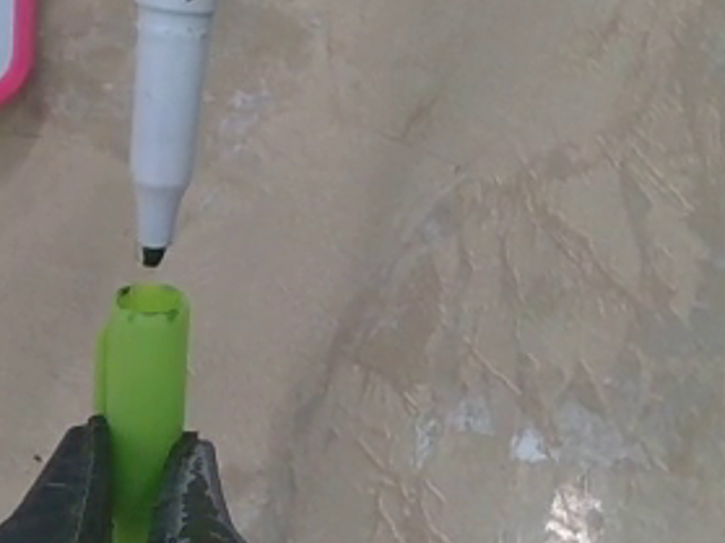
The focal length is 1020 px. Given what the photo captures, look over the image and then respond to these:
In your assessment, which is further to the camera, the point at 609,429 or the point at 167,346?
the point at 609,429

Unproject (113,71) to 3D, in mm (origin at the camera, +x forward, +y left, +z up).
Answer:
(313, 79, 63)

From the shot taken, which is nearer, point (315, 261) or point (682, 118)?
point (315, 261)

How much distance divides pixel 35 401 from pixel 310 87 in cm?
13.0

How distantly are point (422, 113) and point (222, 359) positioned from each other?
103mm

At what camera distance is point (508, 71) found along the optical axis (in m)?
0.330

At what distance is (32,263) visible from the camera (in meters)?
0.276

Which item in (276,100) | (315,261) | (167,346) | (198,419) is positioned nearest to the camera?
(167,346)

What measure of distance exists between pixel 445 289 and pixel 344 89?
0.074m

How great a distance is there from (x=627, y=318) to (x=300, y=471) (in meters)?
0.101

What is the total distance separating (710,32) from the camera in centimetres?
34.8

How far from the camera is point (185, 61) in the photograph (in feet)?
0.374

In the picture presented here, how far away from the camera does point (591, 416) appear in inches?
10.87

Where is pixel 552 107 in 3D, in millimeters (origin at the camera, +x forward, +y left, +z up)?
(325, -57, 50)

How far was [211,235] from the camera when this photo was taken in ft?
0.945

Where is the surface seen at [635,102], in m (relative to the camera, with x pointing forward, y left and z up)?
(0.330, -0.082, 0.052)

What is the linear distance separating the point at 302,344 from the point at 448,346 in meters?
0.039

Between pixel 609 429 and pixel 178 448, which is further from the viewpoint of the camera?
pixel 609 429

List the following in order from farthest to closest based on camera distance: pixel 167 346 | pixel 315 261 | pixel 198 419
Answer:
pixel 315 261 → pixel 198 419 → pixel 167 346

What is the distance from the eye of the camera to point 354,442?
0.264 m

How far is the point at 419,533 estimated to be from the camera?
0.835 feet

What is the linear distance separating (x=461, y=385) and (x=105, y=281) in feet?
0.331

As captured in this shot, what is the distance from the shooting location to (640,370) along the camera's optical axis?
28.5 cm
